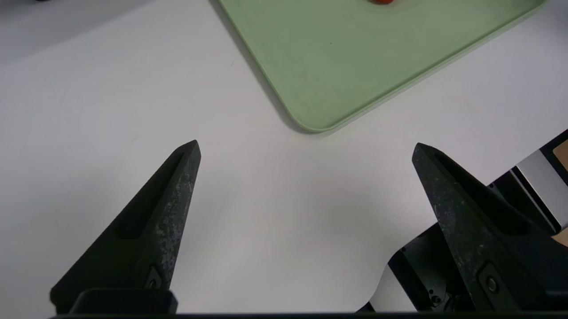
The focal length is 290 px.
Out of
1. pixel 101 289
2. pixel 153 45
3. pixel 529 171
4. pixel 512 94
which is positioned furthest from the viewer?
pixel 529 171

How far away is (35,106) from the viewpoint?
0.915ft

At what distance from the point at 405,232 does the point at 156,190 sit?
10.79 inches

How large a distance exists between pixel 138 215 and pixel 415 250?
404mm

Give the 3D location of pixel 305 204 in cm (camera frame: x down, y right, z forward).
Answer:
(4.4, 2.3, 29.1)

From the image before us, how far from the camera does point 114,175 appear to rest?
0.904 feet

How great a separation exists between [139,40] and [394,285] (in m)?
0.43

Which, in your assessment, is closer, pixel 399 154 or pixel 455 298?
pixel 399 154

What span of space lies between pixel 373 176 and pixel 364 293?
118 millimetres

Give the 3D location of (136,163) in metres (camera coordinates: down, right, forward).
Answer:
(0.002, -0.144, 0.280)

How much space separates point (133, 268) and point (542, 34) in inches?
19.74

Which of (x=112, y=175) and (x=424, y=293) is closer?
(x=112, y=175)

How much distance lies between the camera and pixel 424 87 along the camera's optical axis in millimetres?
328

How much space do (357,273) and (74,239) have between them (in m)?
0.27

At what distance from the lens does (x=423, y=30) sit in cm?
33.9

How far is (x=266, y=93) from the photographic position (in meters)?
0.31

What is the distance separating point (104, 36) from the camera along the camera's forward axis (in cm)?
29.8

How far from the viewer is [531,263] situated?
6.8 centimetres

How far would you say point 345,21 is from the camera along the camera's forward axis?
12.97 inches

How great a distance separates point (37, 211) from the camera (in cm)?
26.3

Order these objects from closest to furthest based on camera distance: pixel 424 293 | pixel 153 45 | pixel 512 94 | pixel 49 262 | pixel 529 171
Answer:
pixel 49 262 < pixel 153 45 < pixel 512 94 < pixel 424 293 < pixel 529 171

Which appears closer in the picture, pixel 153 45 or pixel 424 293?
pixel 153 45

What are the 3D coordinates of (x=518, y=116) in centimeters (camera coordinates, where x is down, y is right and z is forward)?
(-5.3, 27.9, 33.6)
